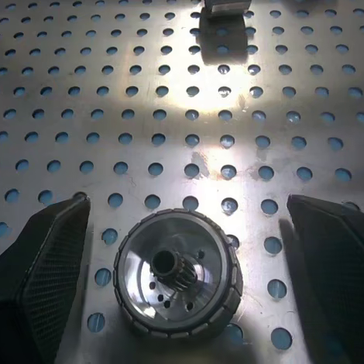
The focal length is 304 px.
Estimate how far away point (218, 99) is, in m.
0.139
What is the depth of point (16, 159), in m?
0.131
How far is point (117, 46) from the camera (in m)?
0.162
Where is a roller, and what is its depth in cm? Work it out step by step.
Location: (176, 282)
Endpoints: (178, 209), (178, 339)
Size in pixels = 339 - 209 = 130 px
Physical size: about 3.4 cm
Distance from the camera = focal length * physical size / size in pixels = 304 * 3.4 / 130 = 8.0 cm
